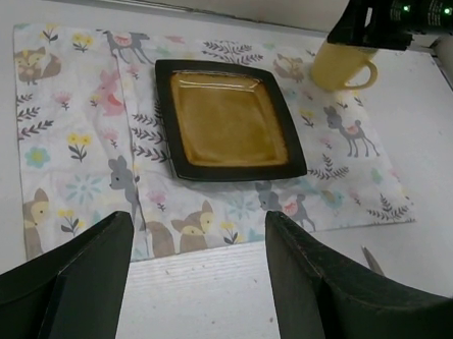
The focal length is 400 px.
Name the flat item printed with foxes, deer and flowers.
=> A patterned cloth
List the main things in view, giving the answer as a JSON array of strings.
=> ["square plate", "yellow mug", "cloth with animal print", "white table", "black gripper fingers", "black robotic gripper"]
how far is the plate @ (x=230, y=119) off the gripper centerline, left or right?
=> Right: 0.033 m.
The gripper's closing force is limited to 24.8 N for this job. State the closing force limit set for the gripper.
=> The closing force is limited to 24.8 N.
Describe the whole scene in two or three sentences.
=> A square plate with a dark rim and a yellowish-brown center rests on a cloth printed with woodland animals and flowers, laid over a white surface. At the upper right, a black mechanical gripper is at a yellow mug. Two dark gripper fingers reach in from the bottom of the view.
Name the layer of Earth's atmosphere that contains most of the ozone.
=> Most of the ozone is found in the stratosphere.
